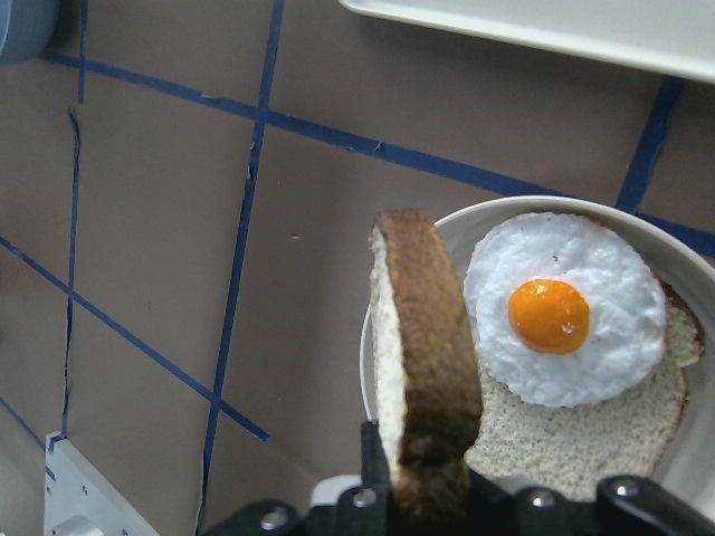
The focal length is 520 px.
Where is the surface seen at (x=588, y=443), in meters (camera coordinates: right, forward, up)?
(0.109, 0.247, -0.084)

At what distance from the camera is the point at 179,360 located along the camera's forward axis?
46.1cm

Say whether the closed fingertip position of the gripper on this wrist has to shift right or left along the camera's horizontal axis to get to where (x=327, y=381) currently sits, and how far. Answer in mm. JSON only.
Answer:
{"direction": "left", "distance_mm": 34}

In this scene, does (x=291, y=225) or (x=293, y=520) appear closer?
(x=293, y=520)

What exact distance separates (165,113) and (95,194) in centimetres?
13.8

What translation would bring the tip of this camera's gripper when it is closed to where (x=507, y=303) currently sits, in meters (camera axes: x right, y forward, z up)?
(0.059, 0.089, 0.041)

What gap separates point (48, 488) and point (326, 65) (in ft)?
2.09

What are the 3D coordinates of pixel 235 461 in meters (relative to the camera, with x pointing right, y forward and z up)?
(-0.104, 0.435, -0.162)

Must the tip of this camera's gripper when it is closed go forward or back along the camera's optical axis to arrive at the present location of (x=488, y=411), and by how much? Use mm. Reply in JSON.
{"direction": "forward", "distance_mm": 115}

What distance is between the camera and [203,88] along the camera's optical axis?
394 millimetres

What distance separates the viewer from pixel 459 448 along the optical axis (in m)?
0.11

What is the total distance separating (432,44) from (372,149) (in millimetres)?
68

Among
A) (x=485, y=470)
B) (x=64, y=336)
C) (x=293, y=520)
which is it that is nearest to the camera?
(x=293, y=520)

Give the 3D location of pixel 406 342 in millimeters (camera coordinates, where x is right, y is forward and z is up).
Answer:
(10, 109, -16)

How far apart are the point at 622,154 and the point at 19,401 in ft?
2.50

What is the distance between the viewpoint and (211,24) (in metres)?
0.38

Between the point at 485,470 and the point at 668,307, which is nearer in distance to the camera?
the point at 668,307

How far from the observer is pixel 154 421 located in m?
0.50

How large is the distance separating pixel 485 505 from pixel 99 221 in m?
0.49

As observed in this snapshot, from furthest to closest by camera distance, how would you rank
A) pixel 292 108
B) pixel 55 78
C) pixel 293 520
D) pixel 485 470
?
pixel 55 78
pixel 292 108
pixel 485 470
pixel 293 520

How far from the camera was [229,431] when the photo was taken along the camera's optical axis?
0.43 m

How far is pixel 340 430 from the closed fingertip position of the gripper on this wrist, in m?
0.21

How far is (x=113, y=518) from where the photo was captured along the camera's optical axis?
0.55m

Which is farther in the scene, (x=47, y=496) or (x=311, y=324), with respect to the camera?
(x=47, y=496)

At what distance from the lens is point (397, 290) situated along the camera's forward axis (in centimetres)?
11.5

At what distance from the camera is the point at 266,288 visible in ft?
1.26

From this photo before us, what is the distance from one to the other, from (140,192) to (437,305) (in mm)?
414
